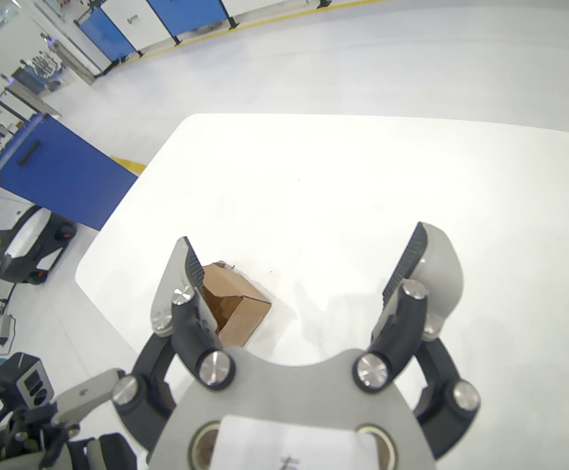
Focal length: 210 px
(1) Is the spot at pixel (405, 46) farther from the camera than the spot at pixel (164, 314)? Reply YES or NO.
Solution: YES
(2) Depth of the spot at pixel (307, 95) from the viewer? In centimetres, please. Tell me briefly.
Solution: 173.1cm.
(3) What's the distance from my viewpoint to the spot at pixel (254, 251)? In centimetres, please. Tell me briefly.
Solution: I'd say 38.3cm.
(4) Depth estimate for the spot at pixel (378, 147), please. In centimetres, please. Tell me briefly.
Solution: It's 40.1cm away.
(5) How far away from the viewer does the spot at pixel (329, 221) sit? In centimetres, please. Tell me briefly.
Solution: Roughly 36.4cm from the viewpoint.
